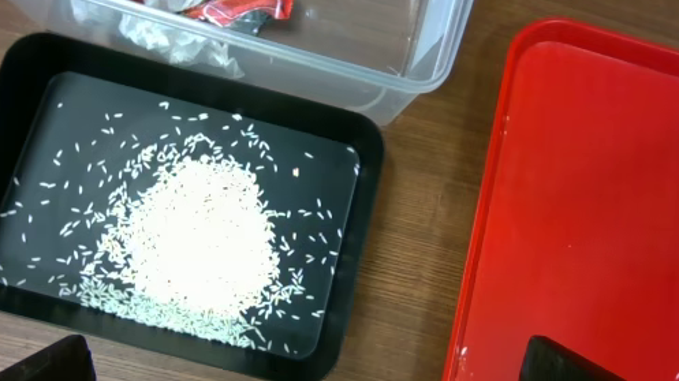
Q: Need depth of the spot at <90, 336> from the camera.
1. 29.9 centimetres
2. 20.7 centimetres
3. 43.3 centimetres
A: 1
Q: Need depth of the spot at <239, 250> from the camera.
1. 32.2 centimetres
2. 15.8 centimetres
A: 1
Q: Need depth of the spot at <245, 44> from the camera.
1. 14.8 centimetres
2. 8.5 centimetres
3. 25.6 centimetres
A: 3
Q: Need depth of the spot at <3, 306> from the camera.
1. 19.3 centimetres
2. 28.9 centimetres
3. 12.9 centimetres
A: 2
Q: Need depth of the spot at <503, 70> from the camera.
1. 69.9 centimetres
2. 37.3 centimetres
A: 2
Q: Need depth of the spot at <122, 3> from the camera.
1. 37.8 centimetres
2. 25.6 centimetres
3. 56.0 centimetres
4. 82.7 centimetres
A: 2
